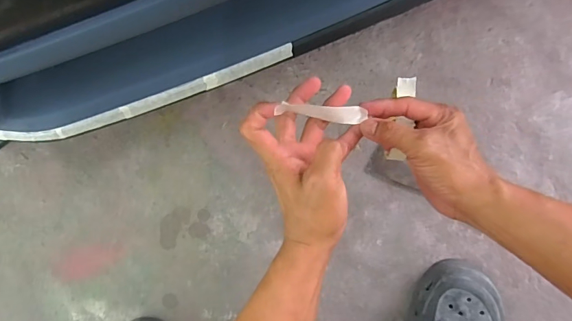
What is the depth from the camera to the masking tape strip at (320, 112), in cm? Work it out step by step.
Edges: (274, 111), (368, 116)
Actual span across the line of sight: about 8.8 cm
Apparent span = sqrt((368 - 274)^2 + (116 - 111)^2) = 94 px
Focal length: about 410 px
Depth = focal length * actual span / apparent span = 410 * 8.8 / 94 = 38.4 cm
